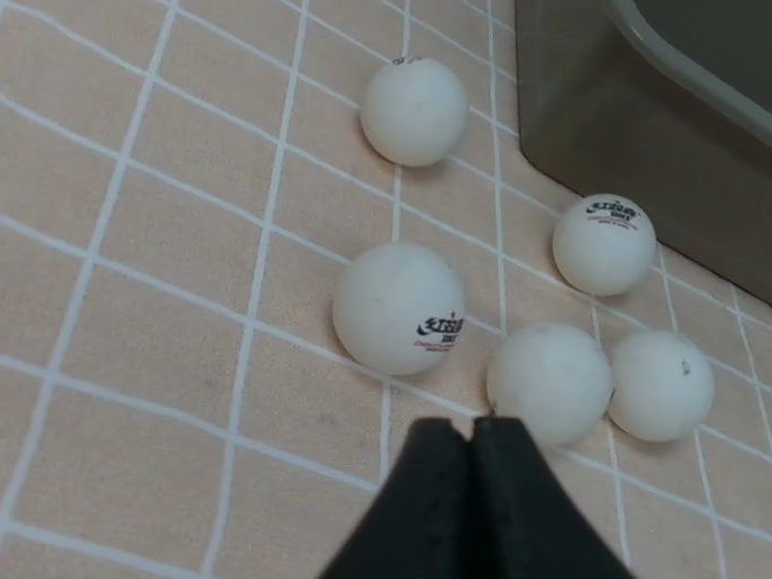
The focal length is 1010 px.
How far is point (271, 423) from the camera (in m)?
0.277
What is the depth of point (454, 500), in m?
0.094
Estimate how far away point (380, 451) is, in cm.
29.5
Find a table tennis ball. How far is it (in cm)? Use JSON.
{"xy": [603, 241], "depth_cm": 37.9}
